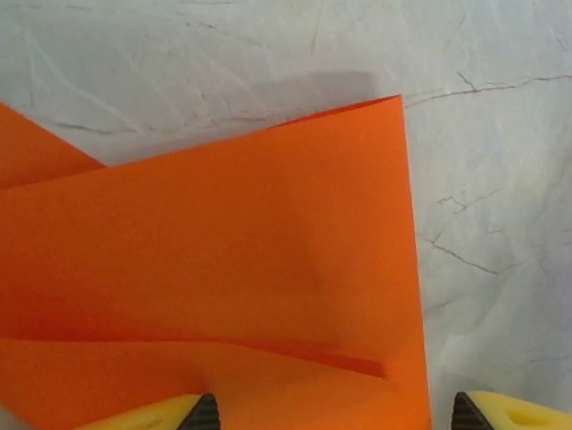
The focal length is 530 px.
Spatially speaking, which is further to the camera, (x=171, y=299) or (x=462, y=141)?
(x=462, y=141)

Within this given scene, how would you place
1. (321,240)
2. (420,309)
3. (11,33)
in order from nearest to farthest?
(11,33)
(321,240)
(420,309)

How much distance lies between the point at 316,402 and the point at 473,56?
89 millimetres

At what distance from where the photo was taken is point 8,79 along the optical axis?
7.3 cm

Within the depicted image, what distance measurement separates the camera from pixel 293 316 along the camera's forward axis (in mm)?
101

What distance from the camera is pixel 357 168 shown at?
10.6cm

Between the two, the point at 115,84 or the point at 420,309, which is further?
the point at 420,309

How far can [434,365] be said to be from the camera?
13.2 centimetres

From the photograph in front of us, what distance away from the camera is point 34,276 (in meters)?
0.08

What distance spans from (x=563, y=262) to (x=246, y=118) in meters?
0.12

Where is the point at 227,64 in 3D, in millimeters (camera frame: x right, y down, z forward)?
(-10, -25, 91)

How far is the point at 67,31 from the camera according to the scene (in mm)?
77

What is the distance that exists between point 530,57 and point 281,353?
107 millimetres

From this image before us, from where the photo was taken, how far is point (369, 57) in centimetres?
10.9

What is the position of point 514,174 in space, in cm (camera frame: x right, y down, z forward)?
(6.4, -1.1, 14.4)

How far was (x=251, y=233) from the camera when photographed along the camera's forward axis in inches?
3.68

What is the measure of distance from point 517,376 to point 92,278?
13.1 centimetres

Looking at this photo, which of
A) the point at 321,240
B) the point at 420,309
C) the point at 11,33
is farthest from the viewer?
the point at 420,309

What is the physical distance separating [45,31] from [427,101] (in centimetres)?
8.0

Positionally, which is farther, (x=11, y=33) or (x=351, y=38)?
(x=351, y=38)

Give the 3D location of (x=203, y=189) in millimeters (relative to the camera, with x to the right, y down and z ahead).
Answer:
(-13, -4, 88)

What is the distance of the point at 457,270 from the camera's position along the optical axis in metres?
0.13

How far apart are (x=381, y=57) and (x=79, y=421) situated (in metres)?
0.09
